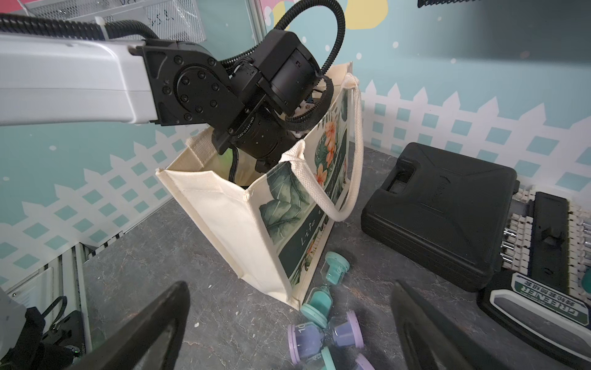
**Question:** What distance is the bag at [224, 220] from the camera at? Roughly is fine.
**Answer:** 0.26 meters

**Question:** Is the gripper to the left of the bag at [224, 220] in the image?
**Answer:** nope

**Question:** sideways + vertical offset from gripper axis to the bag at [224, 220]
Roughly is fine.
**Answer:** 0.08 meters left and 0.07 meters down

